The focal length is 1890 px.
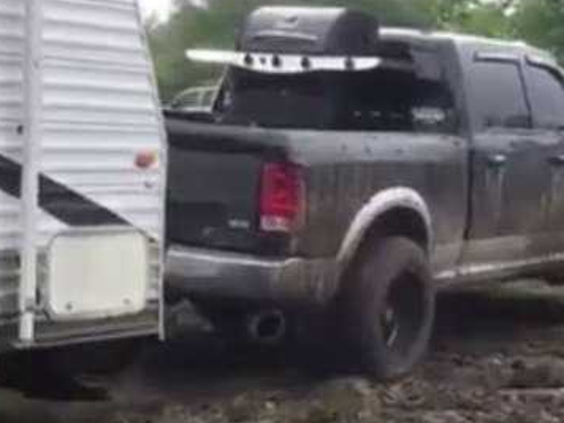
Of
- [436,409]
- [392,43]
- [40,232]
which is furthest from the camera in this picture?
[392,43]

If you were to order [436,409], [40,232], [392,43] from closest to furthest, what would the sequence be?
[40,232]
[436,409]
[392,43]

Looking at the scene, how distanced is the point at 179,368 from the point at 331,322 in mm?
1072

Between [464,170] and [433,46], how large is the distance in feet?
2.62

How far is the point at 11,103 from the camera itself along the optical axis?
280 inches

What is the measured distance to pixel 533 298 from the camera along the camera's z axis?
44.9 ft

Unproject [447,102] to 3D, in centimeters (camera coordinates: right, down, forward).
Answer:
(95, -63, 1086)

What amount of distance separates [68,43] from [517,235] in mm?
4579

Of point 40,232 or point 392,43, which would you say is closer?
point 40,232

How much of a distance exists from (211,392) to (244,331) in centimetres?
90

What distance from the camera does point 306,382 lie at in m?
9.90

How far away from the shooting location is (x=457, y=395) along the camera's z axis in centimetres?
957

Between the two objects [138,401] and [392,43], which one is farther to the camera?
[392,43]

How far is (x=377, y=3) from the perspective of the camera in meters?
38.6

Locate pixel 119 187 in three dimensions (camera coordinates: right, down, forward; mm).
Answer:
(-657, -96, 7659)

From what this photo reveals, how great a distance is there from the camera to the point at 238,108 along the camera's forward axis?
1139 cm

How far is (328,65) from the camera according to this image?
36.1ft

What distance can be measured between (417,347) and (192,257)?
1.54 metres

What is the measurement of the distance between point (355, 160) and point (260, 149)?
0.59 metres

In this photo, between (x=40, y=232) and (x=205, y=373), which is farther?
(x=205, y=373)

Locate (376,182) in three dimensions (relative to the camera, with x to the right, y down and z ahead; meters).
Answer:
(0.49, -0.15, 9.78)

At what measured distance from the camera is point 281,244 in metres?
9.27

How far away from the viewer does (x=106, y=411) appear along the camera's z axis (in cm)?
889
